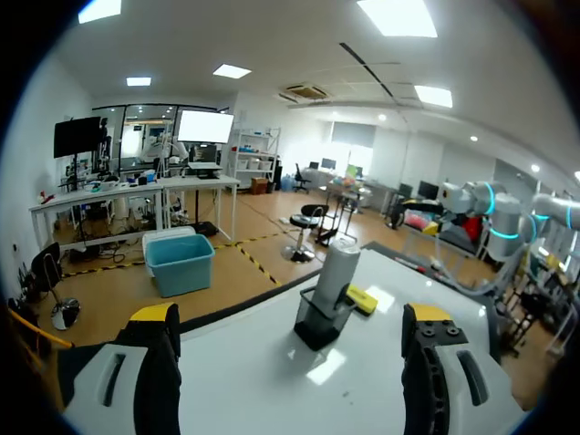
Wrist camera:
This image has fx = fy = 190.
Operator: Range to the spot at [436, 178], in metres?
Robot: around 3.432 m
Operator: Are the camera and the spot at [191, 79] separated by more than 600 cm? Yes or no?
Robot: no
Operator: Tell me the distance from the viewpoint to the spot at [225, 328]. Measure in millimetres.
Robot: around 306 mm
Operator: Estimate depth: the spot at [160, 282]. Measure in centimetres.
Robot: around 109.9 cm
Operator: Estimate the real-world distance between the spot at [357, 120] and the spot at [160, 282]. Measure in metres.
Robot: around 5.516 m
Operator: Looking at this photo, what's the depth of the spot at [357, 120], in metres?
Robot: around 4.653 m
